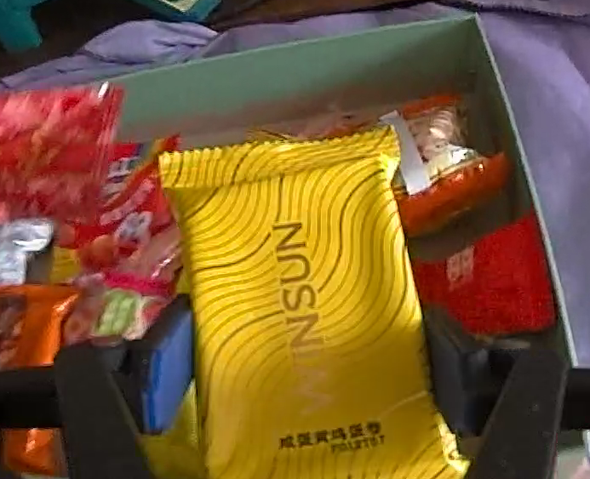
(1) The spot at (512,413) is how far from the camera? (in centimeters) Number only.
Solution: 7.5
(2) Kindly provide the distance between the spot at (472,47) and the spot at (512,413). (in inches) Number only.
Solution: 11.8
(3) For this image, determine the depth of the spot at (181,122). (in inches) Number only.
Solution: 15.3
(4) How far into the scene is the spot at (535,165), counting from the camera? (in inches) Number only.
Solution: 12.7
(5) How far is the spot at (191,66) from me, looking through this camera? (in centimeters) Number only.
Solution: 35.7
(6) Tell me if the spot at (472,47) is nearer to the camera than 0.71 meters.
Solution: Yep.
